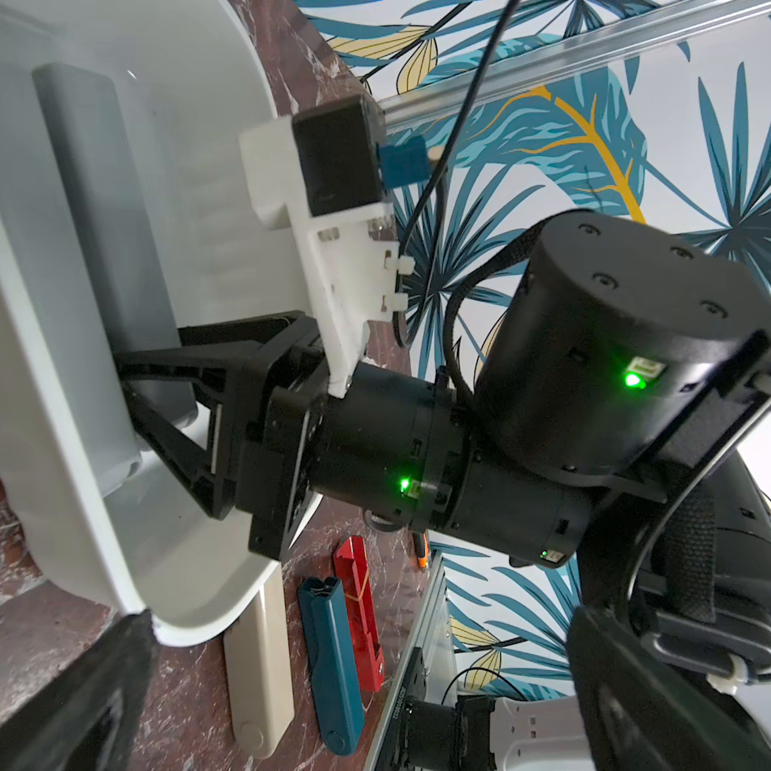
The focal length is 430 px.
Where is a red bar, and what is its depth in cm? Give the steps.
Location: (351, 566)
Opposite edges: (346, 539), (376, 691)
Size in pixels = √((376 - 346)² + (691 - 539)²) = 155 px
True size ≈ 14.4 cm
Distance = focal length · true size / size in pixels = 430 · 14.4 / 155 = 39.9 cm
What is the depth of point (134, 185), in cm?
17.8
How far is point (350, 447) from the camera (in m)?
0.162
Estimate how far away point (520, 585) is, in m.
0.788
